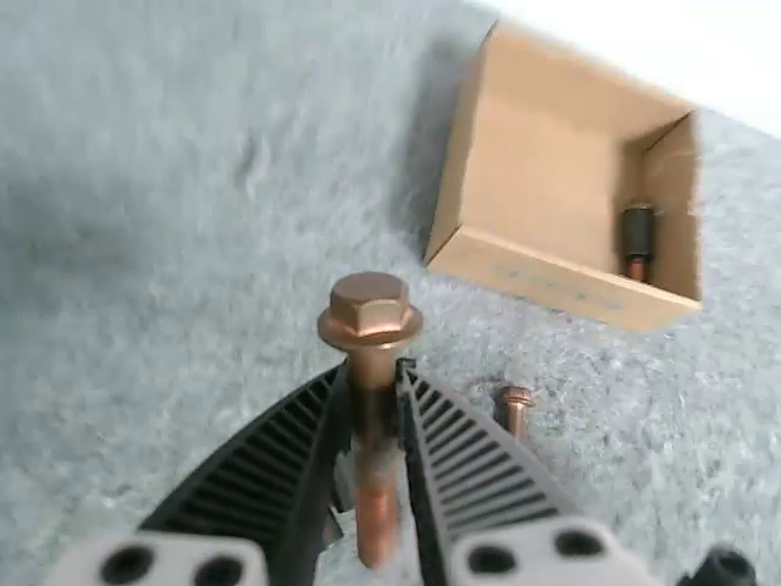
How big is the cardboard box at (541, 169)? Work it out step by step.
Real size ≈ 15.7 cm
Endpoints: (450, 144), (694, 211)
Size in pixels = √((694 - 450)² + (211 - 144)²) = 253 px
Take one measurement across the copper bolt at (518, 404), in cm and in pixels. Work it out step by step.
Real size ≈ 2.7 cm
Endpoints: (516, 386), (523, 437)
Size in pixels = √((523 - 516)² + (437 - 386)²) = 51 px
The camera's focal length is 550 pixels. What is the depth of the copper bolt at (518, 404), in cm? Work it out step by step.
Depth = focal length × real size / size in pixels = 550 × 2.7 / 51 = 29.1 cm
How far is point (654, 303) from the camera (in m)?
0.297
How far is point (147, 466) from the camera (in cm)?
25.6
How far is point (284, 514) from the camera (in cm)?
8.7
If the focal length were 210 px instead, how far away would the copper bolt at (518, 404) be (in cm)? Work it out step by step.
Depth = focal length × real size / size in pixels = 210 × 2.7 / 51 = 11.1 cm
